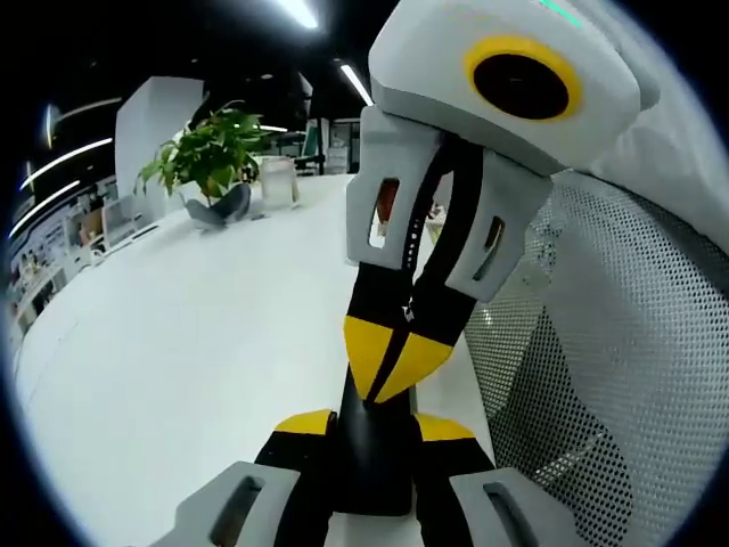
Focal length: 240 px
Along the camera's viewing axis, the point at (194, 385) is 12.9 cm out.
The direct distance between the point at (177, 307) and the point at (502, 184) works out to 31.2 cm.
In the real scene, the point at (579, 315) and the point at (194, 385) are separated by 26.8 cm, point to point.
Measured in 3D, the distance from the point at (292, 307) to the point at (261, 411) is 11.1 cm.
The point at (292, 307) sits 21.6 cm from the camera.
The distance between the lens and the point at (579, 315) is 11.5 cm.
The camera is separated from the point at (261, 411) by 12.3 cm.
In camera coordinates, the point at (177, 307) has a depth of 20.5 cm.
